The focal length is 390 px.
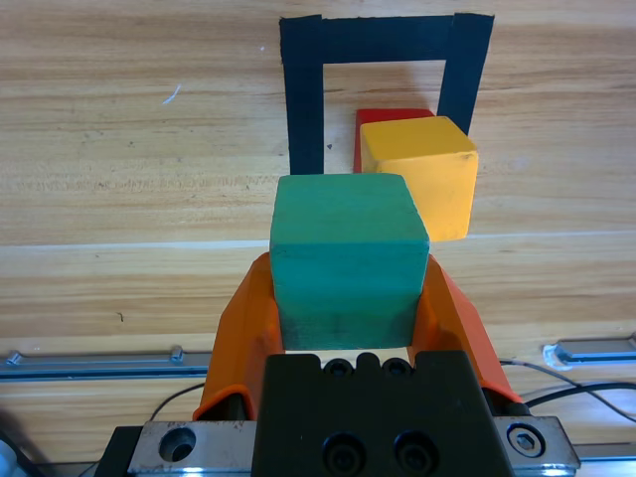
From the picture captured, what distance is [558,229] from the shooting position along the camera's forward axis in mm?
262

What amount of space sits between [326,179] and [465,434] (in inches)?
3.19

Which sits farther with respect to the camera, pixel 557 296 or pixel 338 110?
pixel 557 296

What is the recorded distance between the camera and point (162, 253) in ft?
0.871

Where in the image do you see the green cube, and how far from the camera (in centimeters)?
(348,256), 10.0 centimeters

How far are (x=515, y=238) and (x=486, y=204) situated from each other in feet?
0.128

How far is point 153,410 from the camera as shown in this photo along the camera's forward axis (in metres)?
0.381

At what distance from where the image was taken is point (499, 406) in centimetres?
8.4

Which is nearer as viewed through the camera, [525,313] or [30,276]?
[30,276]

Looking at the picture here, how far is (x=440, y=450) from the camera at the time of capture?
0.061 meters

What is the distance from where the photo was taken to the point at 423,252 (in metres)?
0.099

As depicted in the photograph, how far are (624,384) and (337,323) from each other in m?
0.401

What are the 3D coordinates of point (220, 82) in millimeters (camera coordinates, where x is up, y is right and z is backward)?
(82, -50, -200)

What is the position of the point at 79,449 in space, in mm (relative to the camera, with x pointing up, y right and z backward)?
(-229, -261, -425)

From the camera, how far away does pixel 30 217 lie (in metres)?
0.245

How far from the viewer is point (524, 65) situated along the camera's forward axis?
19.8cm

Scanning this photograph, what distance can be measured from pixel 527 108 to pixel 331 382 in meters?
0.204

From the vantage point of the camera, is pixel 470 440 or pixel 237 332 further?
pixel 237 332

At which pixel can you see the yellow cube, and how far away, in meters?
(419,171), 0.144 meters
